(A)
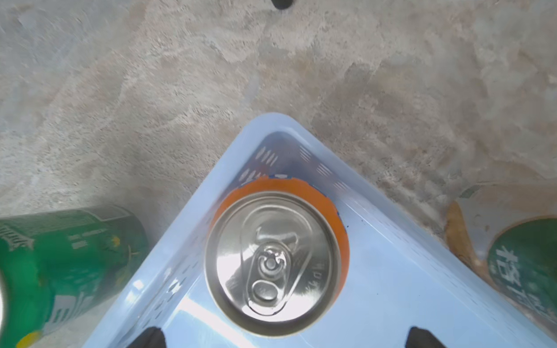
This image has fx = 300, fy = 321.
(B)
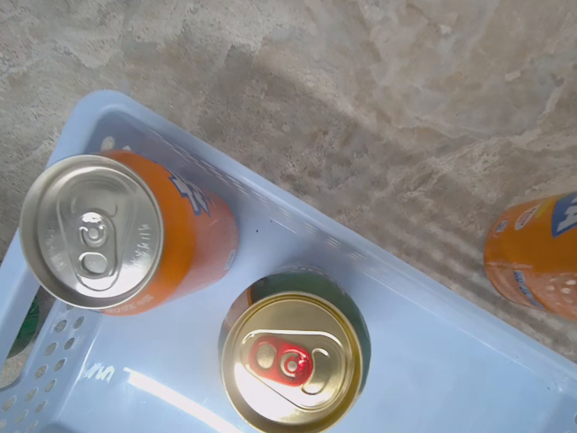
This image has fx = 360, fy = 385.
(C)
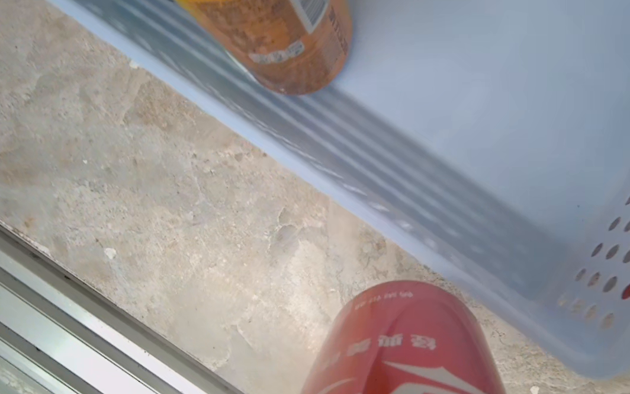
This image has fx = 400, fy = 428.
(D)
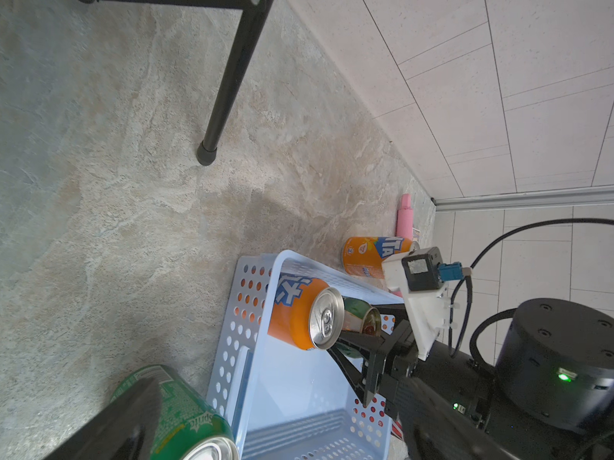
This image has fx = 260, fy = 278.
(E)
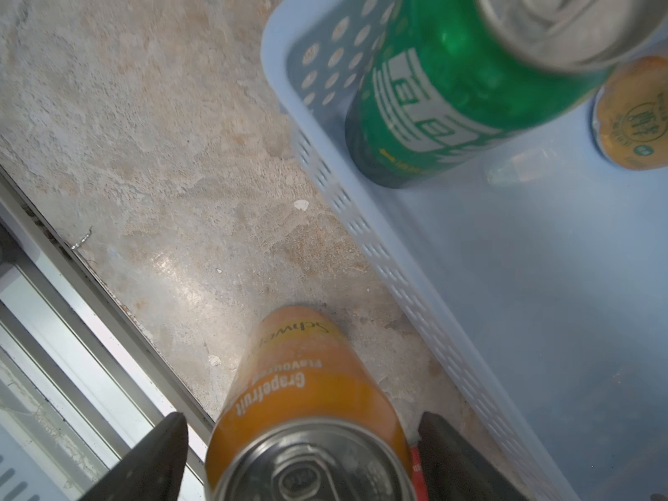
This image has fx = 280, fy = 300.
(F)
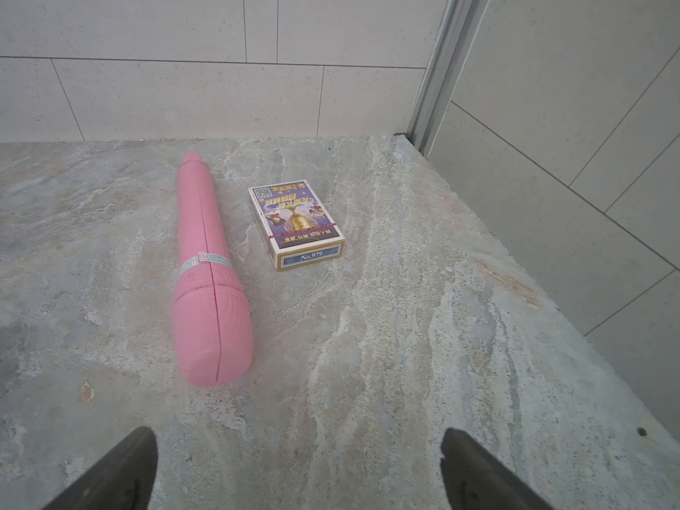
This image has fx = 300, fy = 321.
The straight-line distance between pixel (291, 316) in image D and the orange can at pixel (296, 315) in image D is 5 mm.
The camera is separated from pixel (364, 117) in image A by 232 mm.
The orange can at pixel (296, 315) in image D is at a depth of 223 mm.
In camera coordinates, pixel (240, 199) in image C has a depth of 262 mm.
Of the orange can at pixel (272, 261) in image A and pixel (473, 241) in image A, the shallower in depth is the orange can at pixel (272, 261) in image A.
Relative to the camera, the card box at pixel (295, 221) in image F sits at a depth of 250 mm.
